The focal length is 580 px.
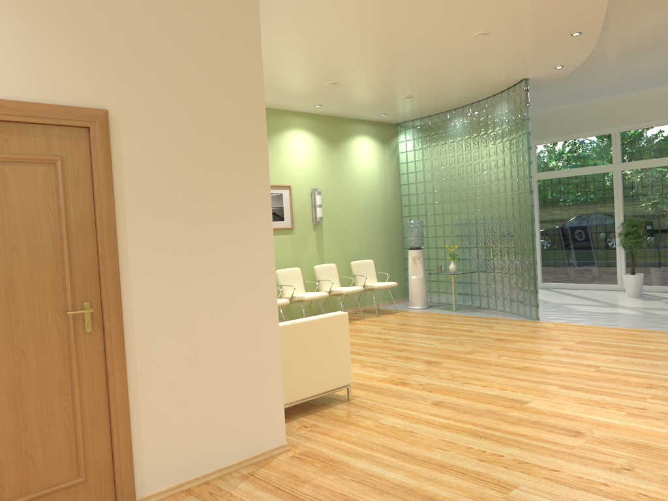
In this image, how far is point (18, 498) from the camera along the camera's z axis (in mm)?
2715

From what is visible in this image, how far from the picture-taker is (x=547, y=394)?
184 inches

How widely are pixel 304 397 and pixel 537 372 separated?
89.8 inches

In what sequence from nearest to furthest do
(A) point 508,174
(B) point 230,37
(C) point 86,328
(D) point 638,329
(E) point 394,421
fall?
(C) point 86,328, (B) point 230,37, (E) point 394,421, (D) point 638,329, (A) point 508,174

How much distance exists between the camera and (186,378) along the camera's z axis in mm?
3313

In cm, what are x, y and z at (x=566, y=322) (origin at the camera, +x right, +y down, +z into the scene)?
(314, 97, 780)

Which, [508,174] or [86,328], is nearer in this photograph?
[86,328]

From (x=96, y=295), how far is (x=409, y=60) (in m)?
4.99

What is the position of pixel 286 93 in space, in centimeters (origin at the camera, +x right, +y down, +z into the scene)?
(-66, -217, 800)

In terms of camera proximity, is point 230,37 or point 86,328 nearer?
point 86,328

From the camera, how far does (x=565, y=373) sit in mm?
5270

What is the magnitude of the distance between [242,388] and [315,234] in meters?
6.00

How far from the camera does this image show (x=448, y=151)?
9968mm

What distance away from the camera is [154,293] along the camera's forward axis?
3190 mm

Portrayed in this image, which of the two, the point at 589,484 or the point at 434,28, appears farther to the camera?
the point at 434,28

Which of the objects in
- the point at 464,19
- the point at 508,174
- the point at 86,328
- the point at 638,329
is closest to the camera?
the point at 86,328

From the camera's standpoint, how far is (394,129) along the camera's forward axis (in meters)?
10.8

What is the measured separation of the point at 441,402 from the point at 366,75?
14.3 ft

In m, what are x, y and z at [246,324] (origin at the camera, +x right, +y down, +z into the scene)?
(-0.54, 0.46, 3.60)

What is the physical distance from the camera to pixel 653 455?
133 inches

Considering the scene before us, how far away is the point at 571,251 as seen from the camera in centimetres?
1132

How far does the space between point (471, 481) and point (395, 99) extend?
21.8 feet

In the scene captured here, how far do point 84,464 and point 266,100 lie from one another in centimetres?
631
